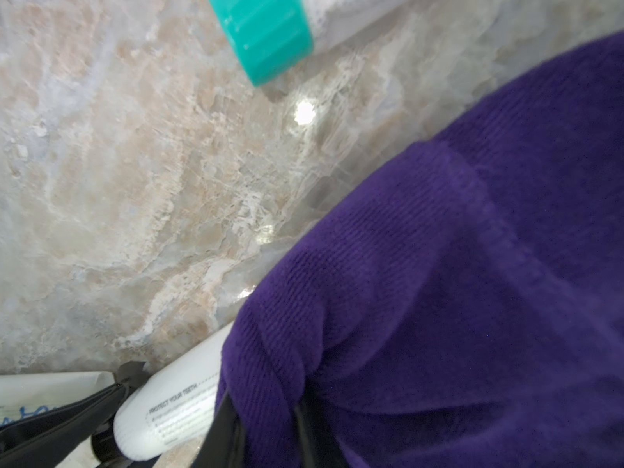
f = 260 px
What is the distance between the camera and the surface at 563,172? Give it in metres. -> 0.086 m
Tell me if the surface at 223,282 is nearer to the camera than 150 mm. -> yes
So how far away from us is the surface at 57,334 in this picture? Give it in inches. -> 5.4 in
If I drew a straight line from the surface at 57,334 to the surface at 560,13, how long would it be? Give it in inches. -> 10.0 in
